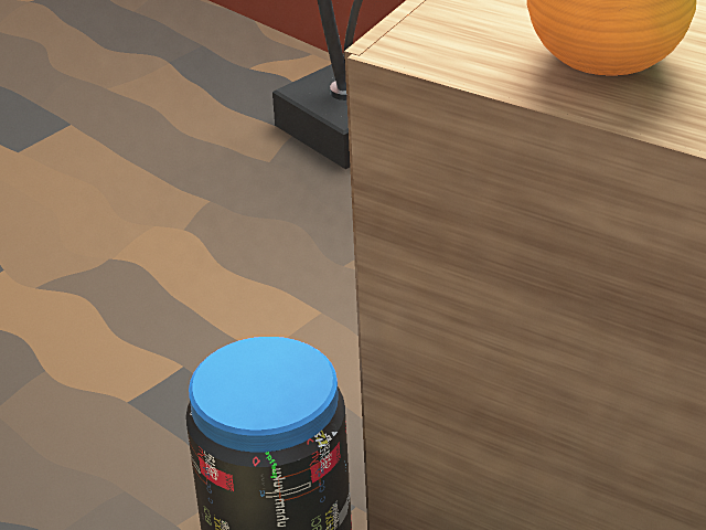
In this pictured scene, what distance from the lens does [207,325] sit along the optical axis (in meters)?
1.030

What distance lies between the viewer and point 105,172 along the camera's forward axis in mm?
1176

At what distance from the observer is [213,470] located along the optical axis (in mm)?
798

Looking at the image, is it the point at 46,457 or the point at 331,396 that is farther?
the point at 46,457

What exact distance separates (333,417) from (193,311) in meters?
0.259

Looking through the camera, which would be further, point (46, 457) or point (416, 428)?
point (46, 457)

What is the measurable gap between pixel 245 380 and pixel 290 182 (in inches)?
14.55

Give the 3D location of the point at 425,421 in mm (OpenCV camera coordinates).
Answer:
(35, 77, 785)

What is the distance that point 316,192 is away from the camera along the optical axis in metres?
1.145

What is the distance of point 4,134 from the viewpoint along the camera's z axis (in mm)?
1224

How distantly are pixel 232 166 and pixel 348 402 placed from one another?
0.275 metres

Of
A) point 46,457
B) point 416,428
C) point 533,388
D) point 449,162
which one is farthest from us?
point 46,457

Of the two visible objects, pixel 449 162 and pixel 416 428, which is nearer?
pixel 449 162

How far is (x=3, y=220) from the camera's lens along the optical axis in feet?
3.715

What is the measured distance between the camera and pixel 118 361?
1.005 metres

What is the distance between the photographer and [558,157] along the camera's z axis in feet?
2.134

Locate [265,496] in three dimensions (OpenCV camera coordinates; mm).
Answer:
(-44, 115, 797)

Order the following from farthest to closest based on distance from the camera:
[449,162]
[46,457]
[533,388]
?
1. [46,457]
2. [533,388]
3. [449,162]

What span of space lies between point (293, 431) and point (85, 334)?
0.289 metres

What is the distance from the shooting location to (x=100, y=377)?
0.993 metres

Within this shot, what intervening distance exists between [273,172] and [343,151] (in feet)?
0.180

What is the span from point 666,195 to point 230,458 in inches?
10.69

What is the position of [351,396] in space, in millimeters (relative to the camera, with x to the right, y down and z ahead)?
(-1, 80, 970)
